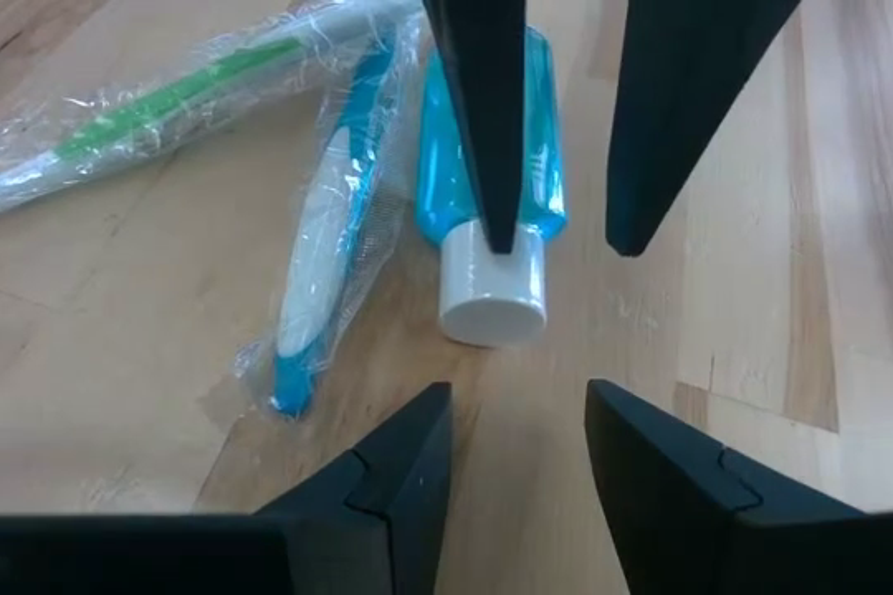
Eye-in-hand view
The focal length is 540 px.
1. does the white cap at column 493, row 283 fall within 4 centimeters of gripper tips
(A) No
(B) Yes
(B)
